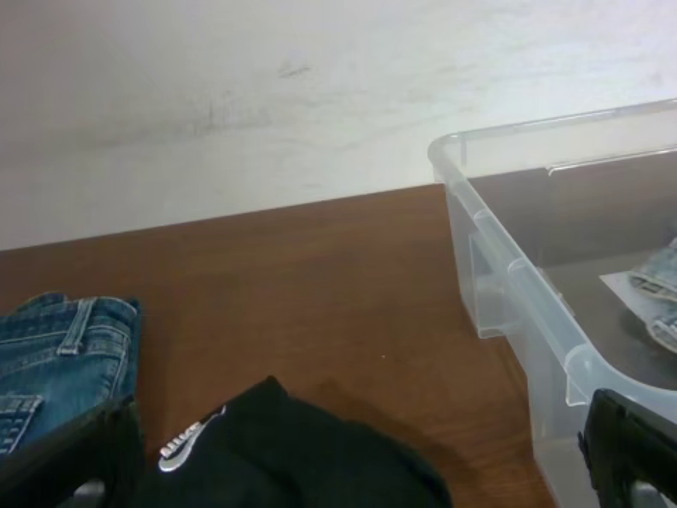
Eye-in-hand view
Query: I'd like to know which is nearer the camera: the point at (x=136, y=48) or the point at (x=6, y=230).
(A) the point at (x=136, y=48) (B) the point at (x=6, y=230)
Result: (A) the point at (x=136, y=48)
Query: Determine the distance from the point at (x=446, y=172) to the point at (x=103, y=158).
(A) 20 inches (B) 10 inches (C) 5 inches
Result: (A) 20 inches
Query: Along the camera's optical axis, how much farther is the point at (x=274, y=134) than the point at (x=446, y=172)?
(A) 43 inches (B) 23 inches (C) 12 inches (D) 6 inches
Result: (C) 12 inches
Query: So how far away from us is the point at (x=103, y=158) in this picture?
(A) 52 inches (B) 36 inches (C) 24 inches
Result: (C) 24 inches
